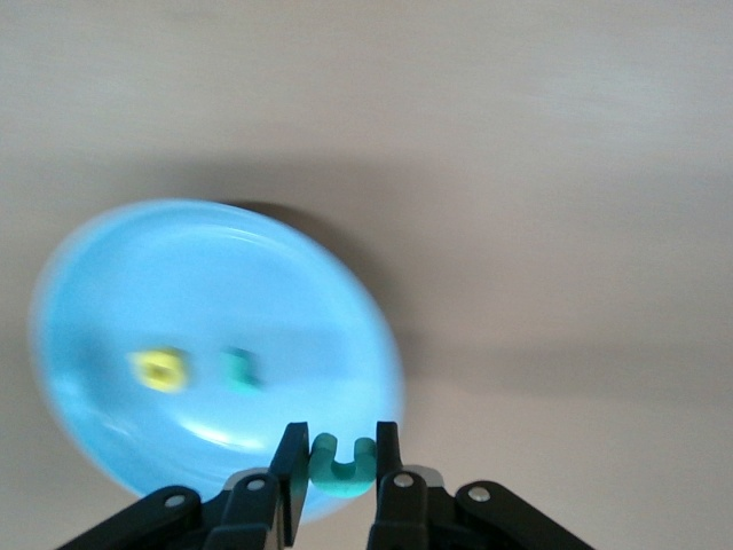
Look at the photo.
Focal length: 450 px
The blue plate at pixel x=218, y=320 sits 24.9 centimetres from the camera.
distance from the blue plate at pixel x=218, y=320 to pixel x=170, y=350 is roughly 3.7 centimetres
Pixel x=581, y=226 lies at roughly 21.6 centimetres from the camera.
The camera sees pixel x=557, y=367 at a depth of 24.1 centimetres.
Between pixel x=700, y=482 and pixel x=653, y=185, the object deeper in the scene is pixel x=700, y=482.
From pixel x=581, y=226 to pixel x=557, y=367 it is 7.8 centimetres.
